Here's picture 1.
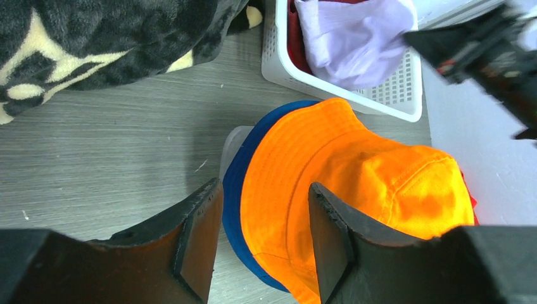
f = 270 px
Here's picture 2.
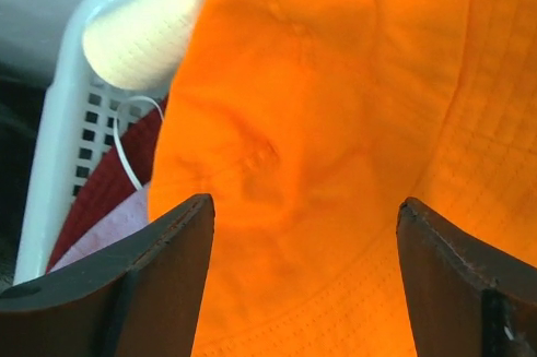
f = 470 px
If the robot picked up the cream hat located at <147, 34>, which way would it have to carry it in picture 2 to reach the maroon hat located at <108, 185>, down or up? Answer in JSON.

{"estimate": "down"}

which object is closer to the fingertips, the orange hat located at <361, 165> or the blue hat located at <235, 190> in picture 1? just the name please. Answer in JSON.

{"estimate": "orange hat"}

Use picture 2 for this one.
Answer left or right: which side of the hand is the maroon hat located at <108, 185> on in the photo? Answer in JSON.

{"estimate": "left"}

